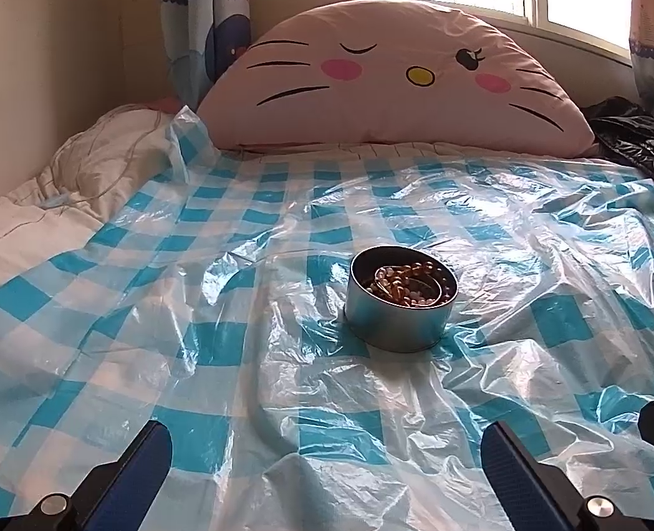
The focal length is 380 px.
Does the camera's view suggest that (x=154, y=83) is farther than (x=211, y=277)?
Yes

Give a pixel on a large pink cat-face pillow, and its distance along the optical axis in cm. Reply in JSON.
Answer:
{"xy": [389, 80], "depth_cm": 88.1}

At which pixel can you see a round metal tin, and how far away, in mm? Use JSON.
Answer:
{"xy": [400, 311], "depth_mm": 300}

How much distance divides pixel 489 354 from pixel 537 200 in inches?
19.51

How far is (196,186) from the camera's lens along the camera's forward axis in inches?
28.29

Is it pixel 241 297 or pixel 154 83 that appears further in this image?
pixel 154 83

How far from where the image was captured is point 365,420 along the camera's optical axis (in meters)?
0.243

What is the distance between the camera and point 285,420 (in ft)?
0.751

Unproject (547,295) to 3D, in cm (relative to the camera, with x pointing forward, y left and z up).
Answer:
(34.2, -22.2, -2.4)

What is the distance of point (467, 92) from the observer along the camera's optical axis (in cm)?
86.7

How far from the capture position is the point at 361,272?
14.11 inches

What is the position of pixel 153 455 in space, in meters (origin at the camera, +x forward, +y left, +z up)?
(0.092, 0.050, -0.053)

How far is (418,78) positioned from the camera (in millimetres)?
873

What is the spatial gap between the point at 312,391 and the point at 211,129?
0.814 m

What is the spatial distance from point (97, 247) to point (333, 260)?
30.2 cm

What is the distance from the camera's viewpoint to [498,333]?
1.066 feet

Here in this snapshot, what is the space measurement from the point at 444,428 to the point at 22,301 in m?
0.359

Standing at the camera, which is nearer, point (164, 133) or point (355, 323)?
point (355, 323)

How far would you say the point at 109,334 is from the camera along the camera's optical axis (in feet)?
0.938

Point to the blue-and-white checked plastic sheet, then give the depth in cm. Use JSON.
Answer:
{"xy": [265, 386], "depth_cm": 26.1}
